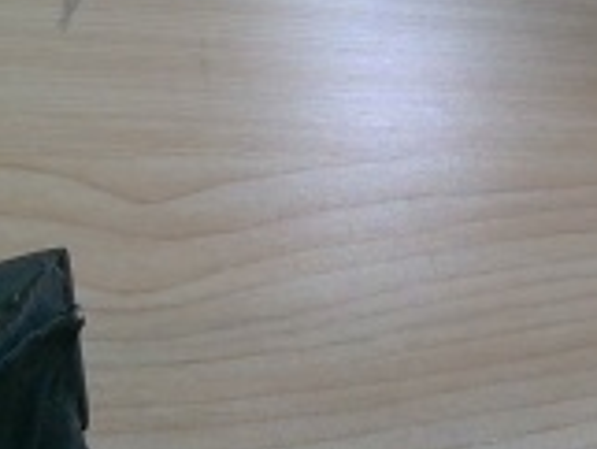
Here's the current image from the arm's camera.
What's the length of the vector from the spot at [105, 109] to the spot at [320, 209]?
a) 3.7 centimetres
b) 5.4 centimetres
b)
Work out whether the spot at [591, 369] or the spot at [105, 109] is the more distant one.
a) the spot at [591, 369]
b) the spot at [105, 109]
b)
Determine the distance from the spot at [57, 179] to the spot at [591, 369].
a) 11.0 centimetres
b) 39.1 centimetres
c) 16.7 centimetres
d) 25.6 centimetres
a)
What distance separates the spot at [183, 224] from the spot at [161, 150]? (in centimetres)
2.3 centimetres
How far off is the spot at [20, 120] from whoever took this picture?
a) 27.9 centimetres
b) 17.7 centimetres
b)
